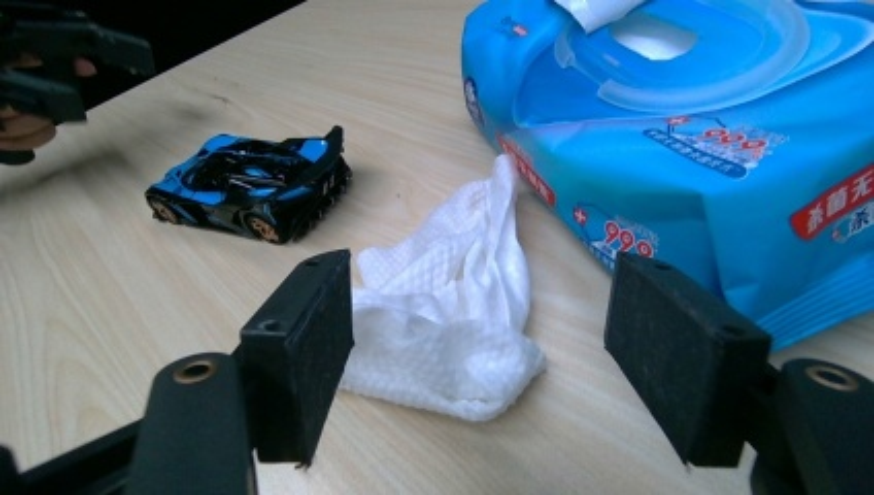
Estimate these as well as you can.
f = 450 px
True or false: from the camera, it is false that the car is left of the blue wet-wipe pack?
=> false
Using a depth slice that isolates whichever of the car and the blue wet-wipe pack is nearer, would the slice exclude the blue wet-wipe pack?
=> no
Would the blue wet-wipe pack lead if the blue wet-wipe pack and the car got reeled in toward the camera together?
=> yes
If a sideways scanning beam hits the blue wet-wipe pack after the car, is it travelling toward the left or right?
=> right
